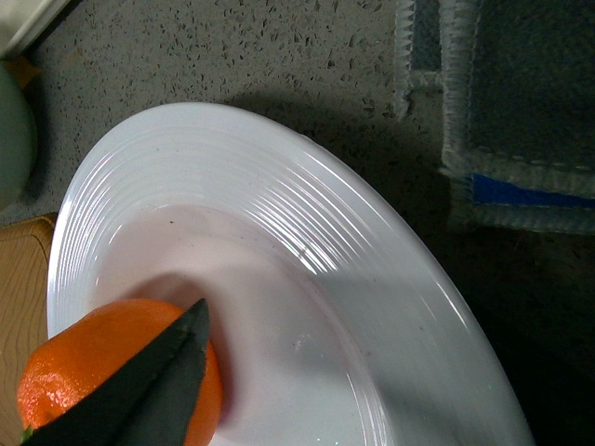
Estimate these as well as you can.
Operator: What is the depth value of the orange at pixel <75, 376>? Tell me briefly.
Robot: Estimated at 12.0 centimetres.
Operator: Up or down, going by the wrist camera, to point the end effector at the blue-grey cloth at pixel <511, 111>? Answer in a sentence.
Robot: It's up.
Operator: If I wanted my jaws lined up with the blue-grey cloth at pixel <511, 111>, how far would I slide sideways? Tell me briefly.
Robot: 3.8 centimetres right, roughly.
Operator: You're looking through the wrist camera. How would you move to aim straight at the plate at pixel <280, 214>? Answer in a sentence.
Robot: The offset is 1.2 centimetres left and 2.5 centimetres up.
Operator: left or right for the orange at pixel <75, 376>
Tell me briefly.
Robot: Left!
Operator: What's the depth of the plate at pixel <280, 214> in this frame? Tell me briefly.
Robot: Roughly 9.6 centimetres from the viewpoint.
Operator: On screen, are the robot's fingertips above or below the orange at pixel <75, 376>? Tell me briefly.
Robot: In the picture, the robot's fingertips are above the orange at pixel <75, 376>.
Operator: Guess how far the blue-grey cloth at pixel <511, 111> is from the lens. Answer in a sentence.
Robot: That's 7.8 centimetres.
